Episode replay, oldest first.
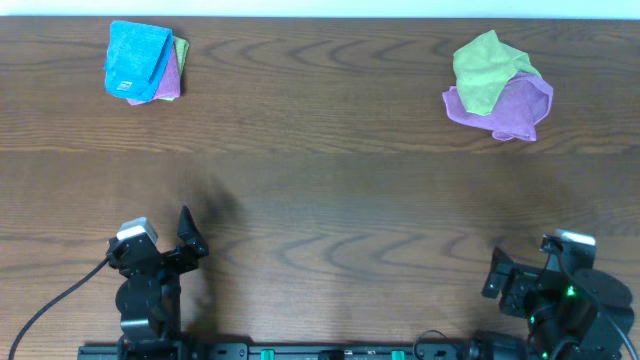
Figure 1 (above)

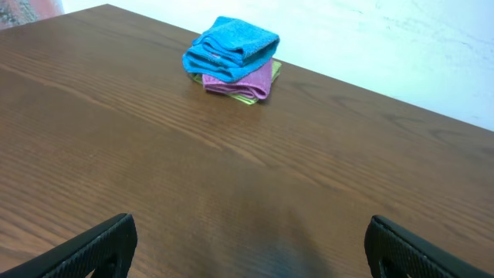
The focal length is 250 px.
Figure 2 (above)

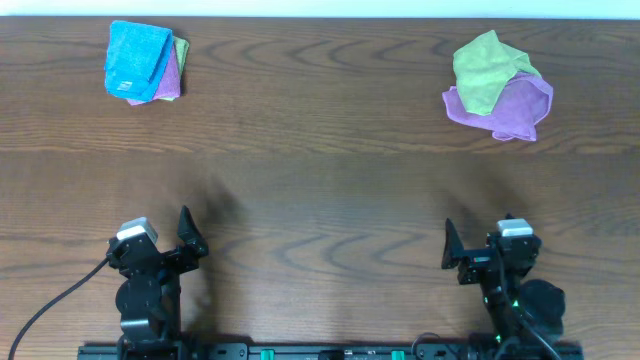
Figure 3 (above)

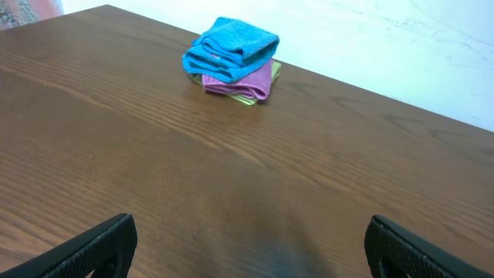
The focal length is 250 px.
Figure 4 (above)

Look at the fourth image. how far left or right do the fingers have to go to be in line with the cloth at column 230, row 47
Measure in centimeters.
left: 3.0
